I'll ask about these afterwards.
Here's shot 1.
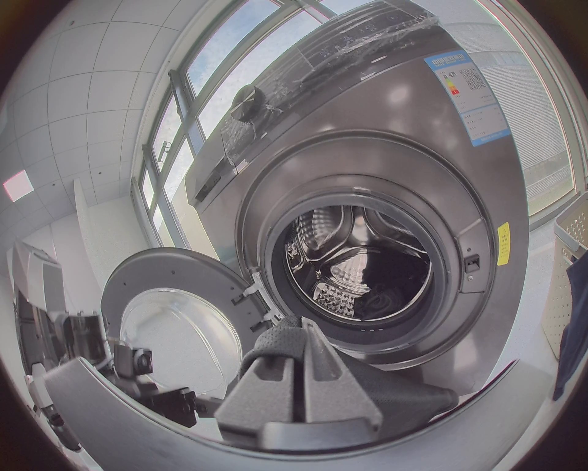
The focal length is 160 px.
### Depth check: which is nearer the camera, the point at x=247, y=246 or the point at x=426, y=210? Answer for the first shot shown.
the point at x=426, y=210

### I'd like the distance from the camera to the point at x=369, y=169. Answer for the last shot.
around 6.6 in

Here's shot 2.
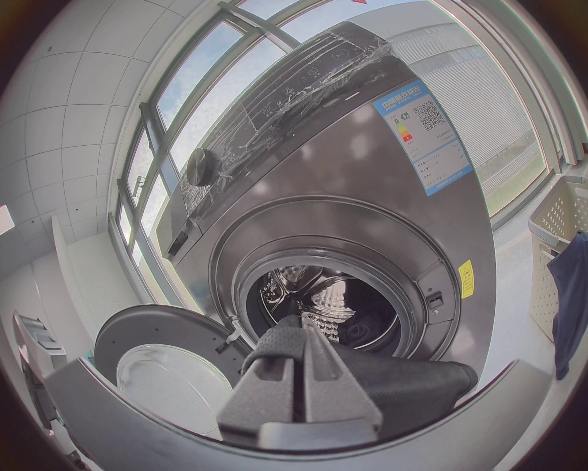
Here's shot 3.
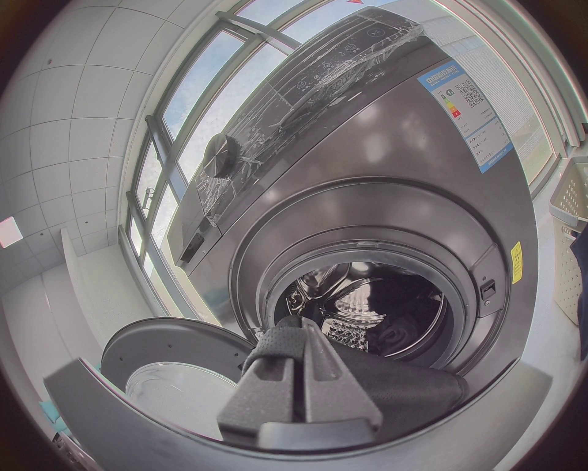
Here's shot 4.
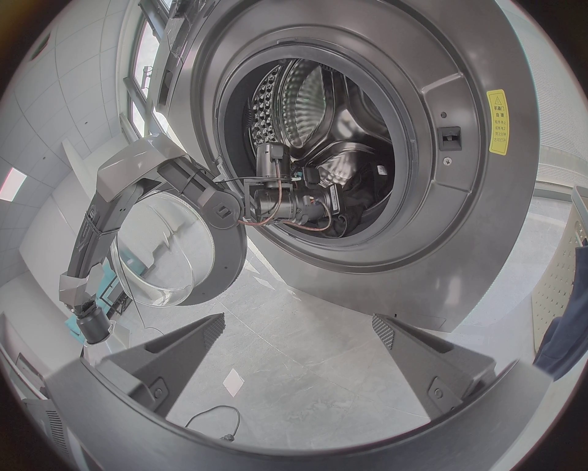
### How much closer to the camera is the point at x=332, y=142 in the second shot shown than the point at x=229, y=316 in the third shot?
6.1 in

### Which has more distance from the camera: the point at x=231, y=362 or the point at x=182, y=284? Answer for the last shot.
the point at x=231, y=362

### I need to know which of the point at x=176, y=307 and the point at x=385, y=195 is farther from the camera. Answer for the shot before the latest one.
the point at x=176, y=307

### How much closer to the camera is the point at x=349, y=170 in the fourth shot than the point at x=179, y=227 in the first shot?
68.4 in

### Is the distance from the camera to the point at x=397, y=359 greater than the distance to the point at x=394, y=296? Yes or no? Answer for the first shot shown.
no

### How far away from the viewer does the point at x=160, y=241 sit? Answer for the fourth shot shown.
around 11.6 in

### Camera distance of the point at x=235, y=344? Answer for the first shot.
around 12.1 in

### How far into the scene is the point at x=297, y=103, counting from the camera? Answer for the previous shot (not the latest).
around 5.1 in

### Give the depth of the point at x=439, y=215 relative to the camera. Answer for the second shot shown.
around 5.0 in

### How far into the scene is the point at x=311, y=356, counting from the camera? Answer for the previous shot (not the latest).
around 2.4 in

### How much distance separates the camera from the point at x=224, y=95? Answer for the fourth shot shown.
around 6.8 in

